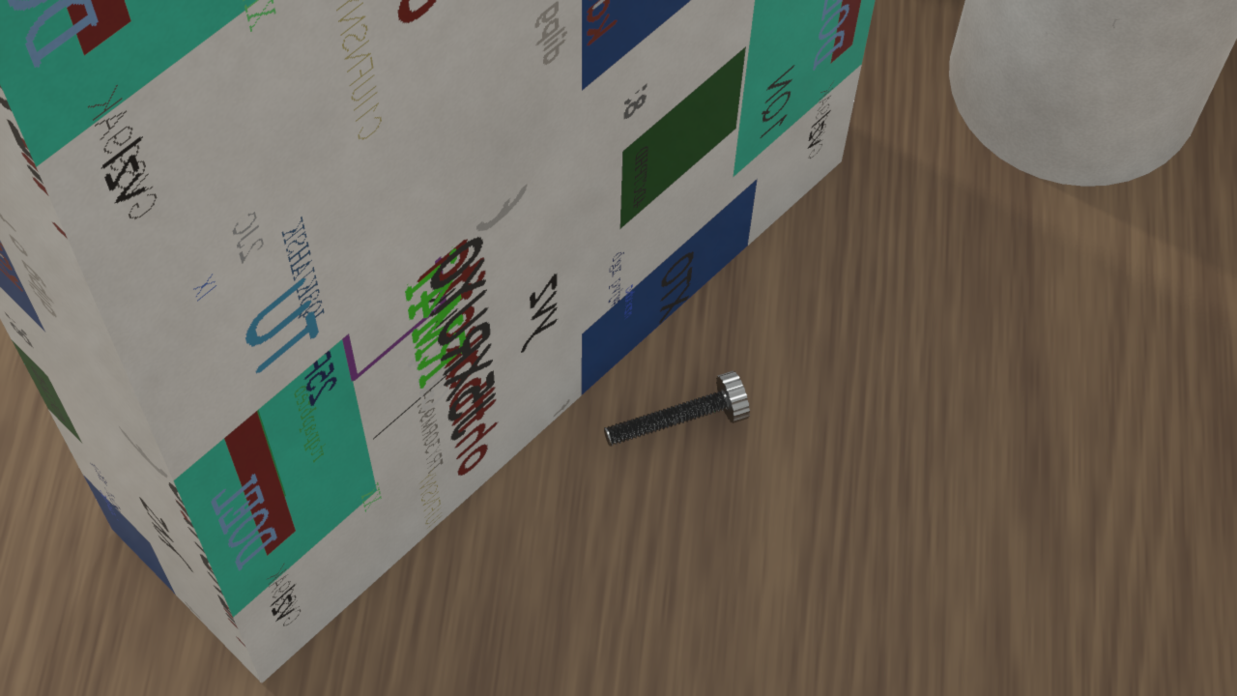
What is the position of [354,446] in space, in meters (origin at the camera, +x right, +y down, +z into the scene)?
(-0.053, 0.020, 0.411)

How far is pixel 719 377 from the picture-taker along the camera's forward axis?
489 millimetres

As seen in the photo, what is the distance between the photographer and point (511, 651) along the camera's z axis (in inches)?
18.35

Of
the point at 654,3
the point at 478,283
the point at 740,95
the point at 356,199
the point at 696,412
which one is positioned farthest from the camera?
the point at 696,412

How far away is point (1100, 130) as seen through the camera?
50.4cm

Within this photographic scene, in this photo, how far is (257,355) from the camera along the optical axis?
35.3cm

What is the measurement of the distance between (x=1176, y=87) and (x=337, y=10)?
0.261 meters

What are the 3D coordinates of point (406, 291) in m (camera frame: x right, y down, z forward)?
(-0.040, -0.011, 0.381)

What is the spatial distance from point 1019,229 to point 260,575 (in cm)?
21.7

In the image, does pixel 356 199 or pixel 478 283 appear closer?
pixel 356 199

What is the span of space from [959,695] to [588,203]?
0.472 feet

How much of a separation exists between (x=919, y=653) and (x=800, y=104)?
130mm

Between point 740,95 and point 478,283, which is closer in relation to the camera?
point 478,283

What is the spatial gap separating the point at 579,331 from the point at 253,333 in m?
0.130

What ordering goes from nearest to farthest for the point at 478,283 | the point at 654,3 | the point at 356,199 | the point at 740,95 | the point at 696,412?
1. the point at 356,199
2. the point at 654,3
3. the point at 478,283
4. the point at 740,95
5. the point at 696,412

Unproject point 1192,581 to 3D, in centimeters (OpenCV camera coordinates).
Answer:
(13.4, 5.5, 47.7)

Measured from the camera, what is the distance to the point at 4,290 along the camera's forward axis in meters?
0.359

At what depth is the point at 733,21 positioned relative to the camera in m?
0.414

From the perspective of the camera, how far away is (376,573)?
1.541 ft

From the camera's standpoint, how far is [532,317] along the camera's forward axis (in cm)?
43.8

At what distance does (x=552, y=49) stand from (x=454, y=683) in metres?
0.166

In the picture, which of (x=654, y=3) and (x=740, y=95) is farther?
(x=740, y=95)

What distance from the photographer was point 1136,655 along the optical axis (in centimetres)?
46.8
